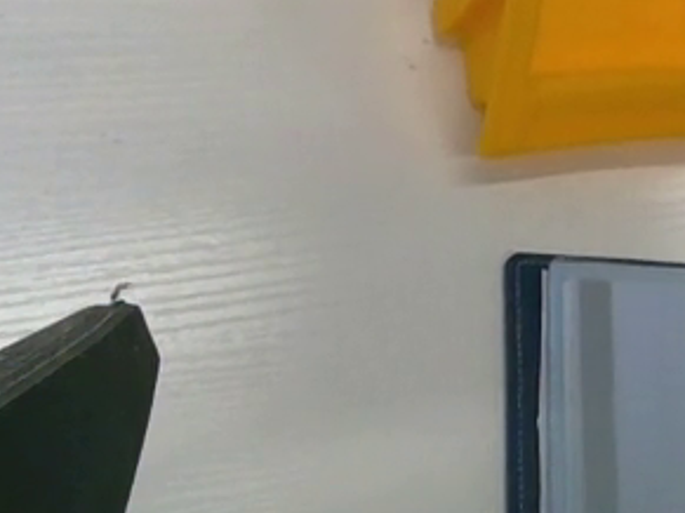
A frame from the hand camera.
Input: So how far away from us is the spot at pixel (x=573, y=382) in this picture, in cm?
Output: Around 34.5 cm.
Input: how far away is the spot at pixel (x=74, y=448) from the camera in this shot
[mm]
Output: It's 126 mm away.
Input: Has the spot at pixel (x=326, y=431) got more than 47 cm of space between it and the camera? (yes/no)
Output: no
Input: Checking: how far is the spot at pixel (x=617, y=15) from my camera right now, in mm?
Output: Its depth is about 375 mm.
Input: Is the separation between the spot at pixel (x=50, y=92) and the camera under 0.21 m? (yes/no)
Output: no
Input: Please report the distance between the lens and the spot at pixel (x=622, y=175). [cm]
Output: It's 36.8 cm away.
